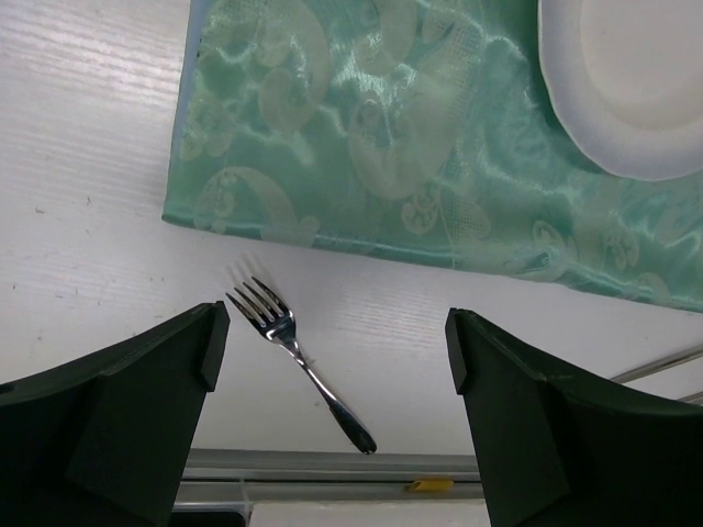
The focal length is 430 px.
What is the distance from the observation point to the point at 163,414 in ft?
0.358

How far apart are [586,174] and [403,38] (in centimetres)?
16.6

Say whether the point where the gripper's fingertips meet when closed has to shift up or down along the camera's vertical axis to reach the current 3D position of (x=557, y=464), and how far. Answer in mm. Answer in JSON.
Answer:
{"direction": "down", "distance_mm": 18}

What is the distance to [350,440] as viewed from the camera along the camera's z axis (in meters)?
0.349

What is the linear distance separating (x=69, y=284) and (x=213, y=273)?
0.084 m

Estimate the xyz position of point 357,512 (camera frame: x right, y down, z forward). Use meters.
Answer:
(0.005, 0.211, 0.369)

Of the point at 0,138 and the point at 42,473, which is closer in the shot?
the point at 42,473

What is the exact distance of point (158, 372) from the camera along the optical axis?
10.7 centimetres

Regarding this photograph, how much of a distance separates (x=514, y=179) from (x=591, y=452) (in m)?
0.260

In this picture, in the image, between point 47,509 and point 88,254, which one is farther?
point 88,254

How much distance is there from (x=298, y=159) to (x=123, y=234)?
0.112 metres

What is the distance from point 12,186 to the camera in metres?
0.232

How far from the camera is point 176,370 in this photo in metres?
0.117

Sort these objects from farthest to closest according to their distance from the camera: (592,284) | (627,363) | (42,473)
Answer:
(627,363)
(592,284)
(42,473)

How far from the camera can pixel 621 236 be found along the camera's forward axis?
334mm

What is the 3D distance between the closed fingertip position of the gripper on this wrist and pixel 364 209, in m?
0.136

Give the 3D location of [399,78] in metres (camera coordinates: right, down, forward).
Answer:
(0.028, -0.113, 0.256)

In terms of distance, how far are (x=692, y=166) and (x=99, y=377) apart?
35.4 cm

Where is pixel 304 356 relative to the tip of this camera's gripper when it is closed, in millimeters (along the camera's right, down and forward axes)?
(-28, 47, 162)

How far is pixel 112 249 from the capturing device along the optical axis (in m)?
0.255

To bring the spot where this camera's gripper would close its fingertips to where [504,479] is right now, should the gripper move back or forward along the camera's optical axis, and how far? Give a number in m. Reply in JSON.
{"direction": "back", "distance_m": 0.049}

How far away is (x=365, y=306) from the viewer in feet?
1.012

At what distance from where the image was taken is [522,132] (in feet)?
0.935

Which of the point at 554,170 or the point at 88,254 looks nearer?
the point at 88,254

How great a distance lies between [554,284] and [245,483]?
293 millimetres

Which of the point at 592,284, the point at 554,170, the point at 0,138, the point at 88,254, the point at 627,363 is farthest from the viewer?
the point at 627,363

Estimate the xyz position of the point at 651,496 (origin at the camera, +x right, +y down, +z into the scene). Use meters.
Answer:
(0.039, 0.030, 0.056)
